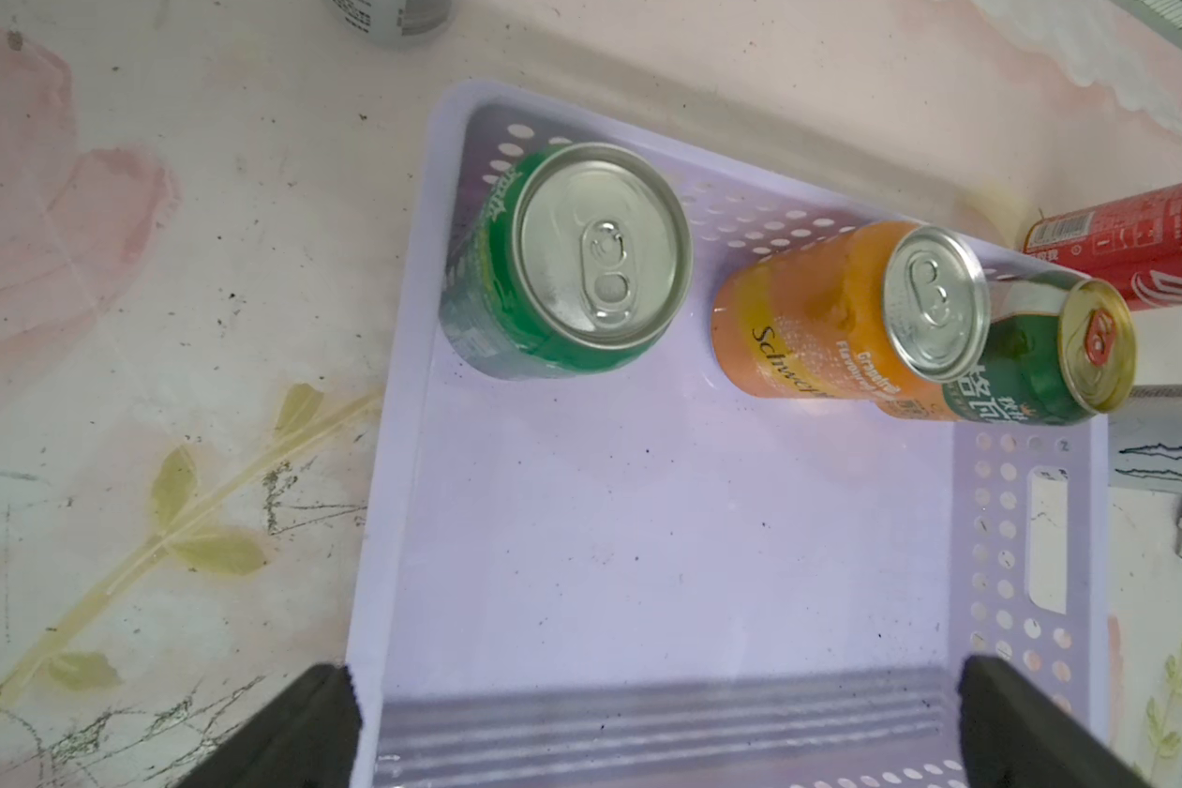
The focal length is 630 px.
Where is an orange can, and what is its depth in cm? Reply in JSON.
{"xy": [858, 313], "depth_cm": 22.6}
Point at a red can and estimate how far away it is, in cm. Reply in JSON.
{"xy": [1176, 243], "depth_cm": 34.4}
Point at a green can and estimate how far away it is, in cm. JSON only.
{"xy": [570, 263], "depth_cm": 17.4}
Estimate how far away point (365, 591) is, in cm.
17.4
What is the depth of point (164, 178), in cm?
23.1
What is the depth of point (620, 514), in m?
0.292
